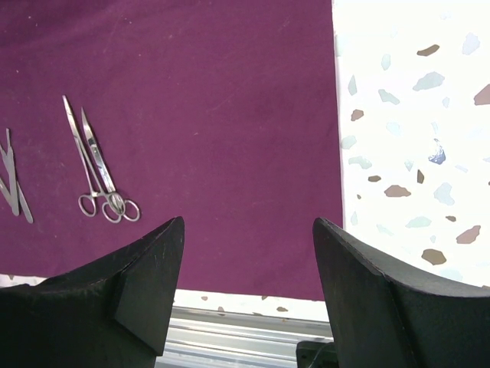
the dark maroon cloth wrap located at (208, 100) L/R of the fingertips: left
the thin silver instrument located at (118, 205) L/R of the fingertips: left
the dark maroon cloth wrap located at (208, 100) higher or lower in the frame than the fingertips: higher
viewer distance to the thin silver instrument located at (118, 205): 34.8 centimetres
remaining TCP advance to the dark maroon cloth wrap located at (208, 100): 15.3 centimetres
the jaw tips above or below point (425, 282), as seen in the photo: above
